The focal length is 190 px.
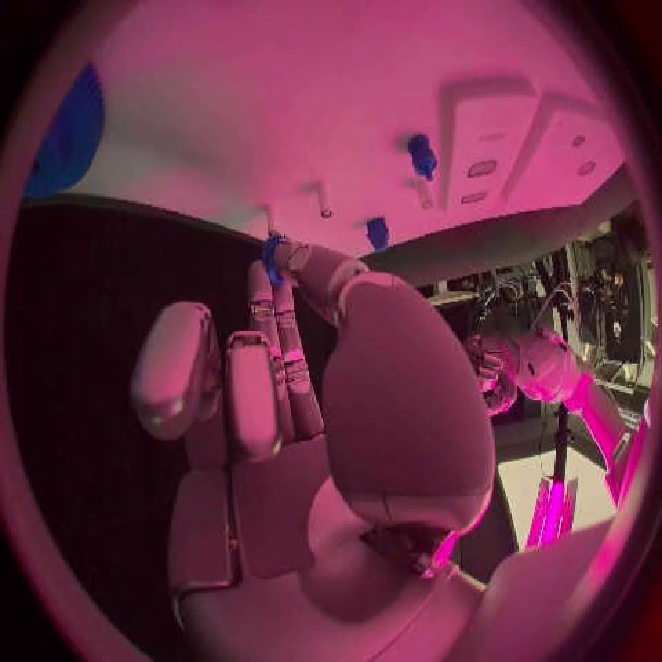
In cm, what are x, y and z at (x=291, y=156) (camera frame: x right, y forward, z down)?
(-1.9, 8.4, -7.7)

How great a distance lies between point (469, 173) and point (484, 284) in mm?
1398

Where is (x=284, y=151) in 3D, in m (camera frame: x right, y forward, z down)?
(-0.022, 0.079, -0.076)

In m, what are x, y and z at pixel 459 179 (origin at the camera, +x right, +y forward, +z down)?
(0.098, 0.098, -0.088)

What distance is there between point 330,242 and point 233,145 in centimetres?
13.6

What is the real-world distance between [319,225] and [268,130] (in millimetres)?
96

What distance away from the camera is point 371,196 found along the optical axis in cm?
12.9

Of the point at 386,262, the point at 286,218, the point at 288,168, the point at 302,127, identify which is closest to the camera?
the point at 302,127

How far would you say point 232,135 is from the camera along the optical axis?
6.2 cm

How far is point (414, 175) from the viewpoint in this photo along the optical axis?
107 millimetres

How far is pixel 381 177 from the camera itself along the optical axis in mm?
109

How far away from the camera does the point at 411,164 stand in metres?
0.098

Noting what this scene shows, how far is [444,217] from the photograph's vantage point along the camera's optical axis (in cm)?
16.0

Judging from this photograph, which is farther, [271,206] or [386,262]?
[386,262]

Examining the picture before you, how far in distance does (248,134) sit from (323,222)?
0.323 feet

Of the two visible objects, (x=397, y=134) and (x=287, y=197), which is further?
(x=287, y=197)

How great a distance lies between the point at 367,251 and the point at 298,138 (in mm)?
177

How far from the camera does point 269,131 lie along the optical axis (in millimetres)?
67

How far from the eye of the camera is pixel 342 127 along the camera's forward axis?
0.071 m

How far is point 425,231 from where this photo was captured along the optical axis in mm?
192

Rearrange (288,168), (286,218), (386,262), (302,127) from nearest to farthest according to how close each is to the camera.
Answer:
(302,127) < (288,168) < (286,218) < (386,262)

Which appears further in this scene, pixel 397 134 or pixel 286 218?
pixel 286 218

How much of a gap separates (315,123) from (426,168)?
0.064m
